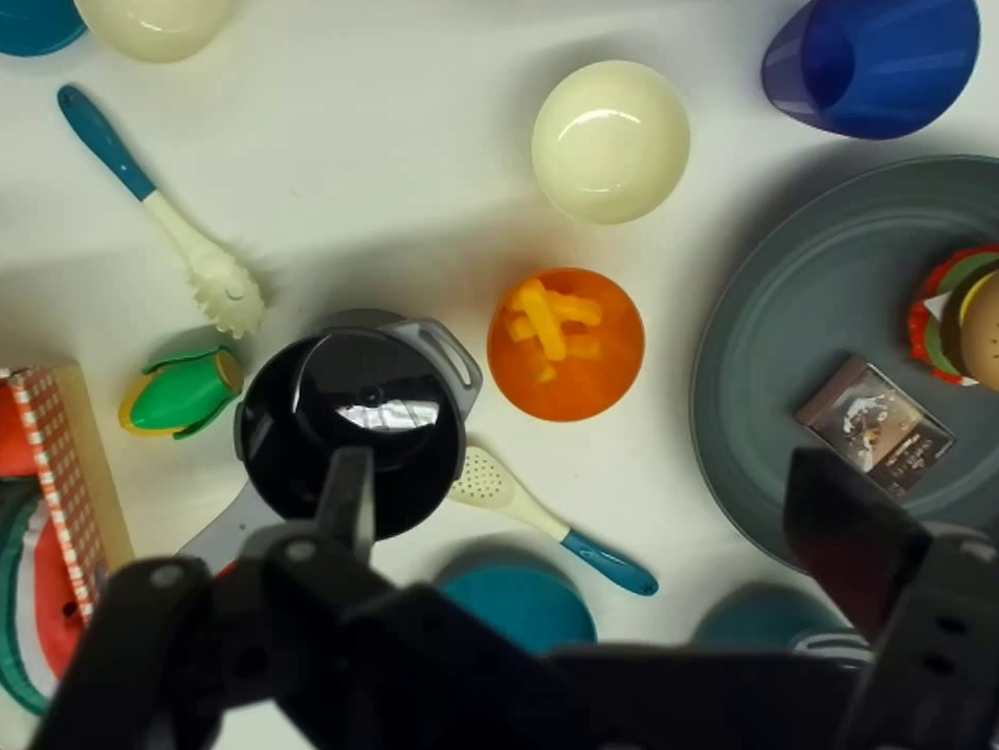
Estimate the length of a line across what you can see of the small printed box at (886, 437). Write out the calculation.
Physical size ≈ 7.9 cm
Endpoints: (825, 384), (925, 470)
Apparent size = √((925 - 825)² + (470 - 384)²) = 132 px
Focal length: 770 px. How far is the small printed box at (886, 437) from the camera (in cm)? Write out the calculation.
Distance = focal length × physical size / apparent size = 770 × 7.9 / 132 = 46.1 cm
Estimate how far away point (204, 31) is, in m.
0.394
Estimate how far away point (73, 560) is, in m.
0.398
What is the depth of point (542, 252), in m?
0.444
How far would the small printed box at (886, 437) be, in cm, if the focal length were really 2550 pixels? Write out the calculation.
Distance = focal length × physical size / apparent size = 2550 × 7.9 / 132 = 152.6 cm
